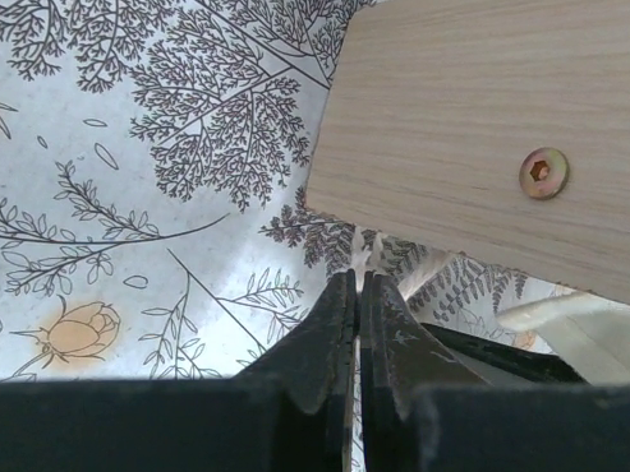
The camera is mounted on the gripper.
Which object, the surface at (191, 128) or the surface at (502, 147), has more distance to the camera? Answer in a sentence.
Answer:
From the camera's viewpoint, the farther of the surface at (191, 128) and the surface at (502, 147) is the surface at (191, 128).
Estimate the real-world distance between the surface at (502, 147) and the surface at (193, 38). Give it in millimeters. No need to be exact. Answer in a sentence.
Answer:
Taking depth into account, the surface at (502, 147) and the surface at (193, 38) are 104mm apart.
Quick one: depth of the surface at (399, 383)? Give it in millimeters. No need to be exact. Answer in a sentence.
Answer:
The camera depth at the surface at (399, 383) is 75mm.
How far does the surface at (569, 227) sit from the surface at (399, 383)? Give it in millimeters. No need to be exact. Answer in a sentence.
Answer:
The estimated distance from the surface at (569, 227) to the surface at (399, 383) is 47mm.
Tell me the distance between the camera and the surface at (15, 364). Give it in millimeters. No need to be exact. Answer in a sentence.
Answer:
In camera coordinates, the surface at (15, 364) has a depth of 162mm.
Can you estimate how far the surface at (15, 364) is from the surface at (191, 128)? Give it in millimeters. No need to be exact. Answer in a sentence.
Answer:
The direct distance between the surface at (191, 128) and the surface at (15, 364) works out to 83mm.
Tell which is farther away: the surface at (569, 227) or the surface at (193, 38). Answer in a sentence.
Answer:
Between the surface at (569, 227) and the surface at (193, 38), the one lying at greater depth is the surface at (193, 38).
